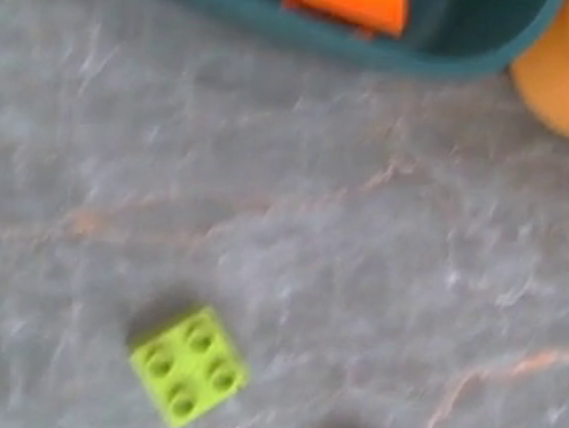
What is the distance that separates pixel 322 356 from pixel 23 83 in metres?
0.151

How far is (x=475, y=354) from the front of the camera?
0.331 meters

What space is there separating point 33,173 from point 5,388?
0.076 m

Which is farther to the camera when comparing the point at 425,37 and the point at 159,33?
the point at 425,37

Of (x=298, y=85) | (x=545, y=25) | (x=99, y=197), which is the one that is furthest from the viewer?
(x=298, y=85)

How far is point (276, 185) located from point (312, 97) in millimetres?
38

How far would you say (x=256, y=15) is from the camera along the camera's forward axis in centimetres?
23.3

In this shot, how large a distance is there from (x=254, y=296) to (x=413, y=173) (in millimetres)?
82

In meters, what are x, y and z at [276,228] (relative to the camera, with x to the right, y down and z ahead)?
(-0.003, 0.005, 0.305)

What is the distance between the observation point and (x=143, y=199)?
29.0cm

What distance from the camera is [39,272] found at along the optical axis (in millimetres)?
280

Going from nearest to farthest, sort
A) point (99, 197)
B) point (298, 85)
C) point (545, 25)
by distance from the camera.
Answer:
point (545, 25) < point (99, 197) < point (298, 85)

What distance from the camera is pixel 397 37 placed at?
1.017ft

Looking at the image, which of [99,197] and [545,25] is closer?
[545,25]

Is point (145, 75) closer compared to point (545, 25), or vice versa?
point (545, 25)

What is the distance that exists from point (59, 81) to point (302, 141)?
9.3cm

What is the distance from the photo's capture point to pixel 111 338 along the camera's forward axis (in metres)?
0.288

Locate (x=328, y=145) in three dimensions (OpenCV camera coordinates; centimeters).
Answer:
(1.7, -2.7, 31.0)

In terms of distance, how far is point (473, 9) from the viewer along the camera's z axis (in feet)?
0.982

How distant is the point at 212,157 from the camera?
0.297 meters

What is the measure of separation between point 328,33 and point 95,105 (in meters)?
0.095

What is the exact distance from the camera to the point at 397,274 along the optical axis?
32.0 cm

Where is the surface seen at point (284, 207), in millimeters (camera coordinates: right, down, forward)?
(0, -2, 306)
